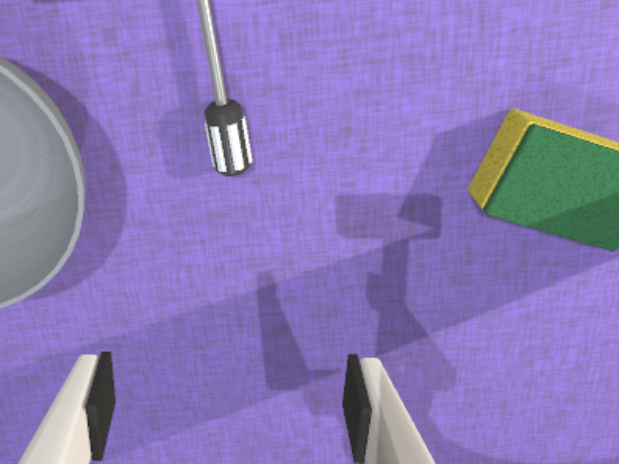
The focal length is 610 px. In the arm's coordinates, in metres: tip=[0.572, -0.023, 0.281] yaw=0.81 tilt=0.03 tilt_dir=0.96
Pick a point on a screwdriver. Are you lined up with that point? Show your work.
Screwdriver: at (222, 110)
Going straight down, the gripper lands at: (223, 104)
Error right in the image ≈ 0.000 m
Error up in the image ≈ -0.001 m
Image right, in the arm's axes = (cos(yaw), sin(yaw)) = (cos(0.81), sin(0.81)) = (0.689, 0.724)
Image up, in the arm's axes = (-sin(yaw), cos(yaw)) = (-0.724, 0.689)
Move = error right × image right + error up × image up = 0.000 × (0.689, 0.724) + (-0.001) × (-0.724, 0.689) = (0.001, -0.001) m
Target = tip + move = (0.572, -0.023) + (0.001, -0.001) = (0.573, -0.024) m
Distance to move = √(0.001² + (-0.001)²) = 0.001 m
Lined up (within 0.02 m)? 0.001 < 0.02, so yes
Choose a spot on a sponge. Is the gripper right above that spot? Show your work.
Sponge: at (565, 180)
Going straight down, the gripper lands at: (223, 104)
Error right in the image ≈ 0.202 m
Error up in the image ≈ -0.038 m
Image right, in the arm's axes = (cos(yaw), sin(yaw)) = (cos(0.81), sin(0.81)) = (0.689, 0.724)
Image up, in the arm's axes = (-sin(yaw), cos(yaw)) = (-0.724, 0.689)
Move = error right × image right + error up × image up = 0.202 × (0.689, 0.724) + (-0.038) × (-0.724, 0.689) = (0.167, 0.120) m
Target = tip + move = (0.572, -0.023) + (0.167, 0.120) = (0.739, 0.097) m
Distance to move = √(0.167² + 0.120²) = 0.206 m
Lined up (within 0.02 m)? 0.206 ≥ 0.02, so no
